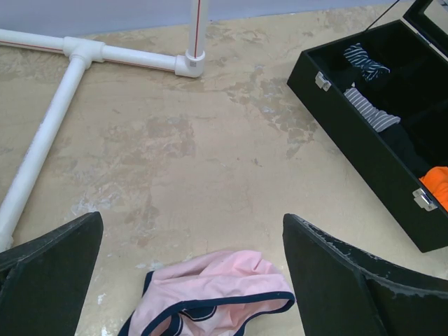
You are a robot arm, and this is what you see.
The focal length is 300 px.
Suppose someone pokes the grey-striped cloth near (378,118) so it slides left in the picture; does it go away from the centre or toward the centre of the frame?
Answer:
toward the centre
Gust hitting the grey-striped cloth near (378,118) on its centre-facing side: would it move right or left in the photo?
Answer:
right
